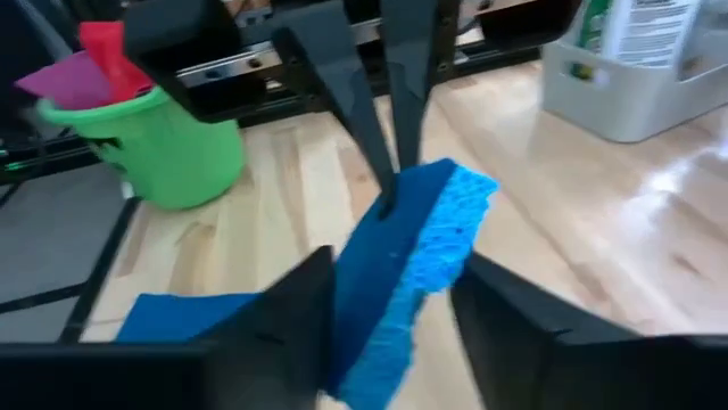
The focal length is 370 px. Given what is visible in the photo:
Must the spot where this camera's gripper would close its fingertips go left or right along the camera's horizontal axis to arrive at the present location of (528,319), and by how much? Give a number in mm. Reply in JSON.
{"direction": "right", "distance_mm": 18}

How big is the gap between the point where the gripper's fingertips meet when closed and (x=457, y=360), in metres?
0.155

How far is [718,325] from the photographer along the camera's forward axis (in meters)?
0.224

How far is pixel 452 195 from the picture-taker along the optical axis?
9.0 centimetres

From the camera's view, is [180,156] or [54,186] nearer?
[180,156]

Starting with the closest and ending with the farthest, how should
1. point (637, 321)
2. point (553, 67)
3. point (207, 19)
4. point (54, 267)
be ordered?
point (207, 19) < point (637, 321) < point (54, 267) < point (553, 67)

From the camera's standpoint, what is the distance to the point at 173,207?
0.386 meters

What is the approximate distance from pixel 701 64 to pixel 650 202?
21.2 centimetres

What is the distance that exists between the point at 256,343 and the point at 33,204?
566 millimetres

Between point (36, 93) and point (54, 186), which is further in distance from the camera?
point (54, 186)

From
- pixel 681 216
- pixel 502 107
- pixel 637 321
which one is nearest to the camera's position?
pixel 637 321

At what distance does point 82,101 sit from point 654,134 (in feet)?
1.802

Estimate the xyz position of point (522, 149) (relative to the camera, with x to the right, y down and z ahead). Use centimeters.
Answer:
(16.6, -5.5, 38.3)

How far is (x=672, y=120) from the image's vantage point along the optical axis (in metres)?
0.359

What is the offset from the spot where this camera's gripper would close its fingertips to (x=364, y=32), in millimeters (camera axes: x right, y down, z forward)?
(-10, -89, 43)

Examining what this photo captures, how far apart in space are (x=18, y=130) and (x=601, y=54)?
758 mm

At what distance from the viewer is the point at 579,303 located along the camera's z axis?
0.248 metres

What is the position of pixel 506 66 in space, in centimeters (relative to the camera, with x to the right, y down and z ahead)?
(21.1, -19.8, 53.8)

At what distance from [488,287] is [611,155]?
1.166ft

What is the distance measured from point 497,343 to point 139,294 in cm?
32.7

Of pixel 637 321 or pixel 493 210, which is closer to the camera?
pixel 637 321

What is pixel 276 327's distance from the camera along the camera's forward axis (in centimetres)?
6.1

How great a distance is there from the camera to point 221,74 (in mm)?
162

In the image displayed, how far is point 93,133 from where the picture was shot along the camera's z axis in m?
0.306

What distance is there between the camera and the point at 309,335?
3.02 inches

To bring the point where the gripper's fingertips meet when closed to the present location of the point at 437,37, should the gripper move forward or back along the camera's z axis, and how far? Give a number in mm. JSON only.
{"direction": "forward", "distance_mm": 34}

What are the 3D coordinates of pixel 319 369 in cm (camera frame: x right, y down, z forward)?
(-1.0, 3.9, 8.6)
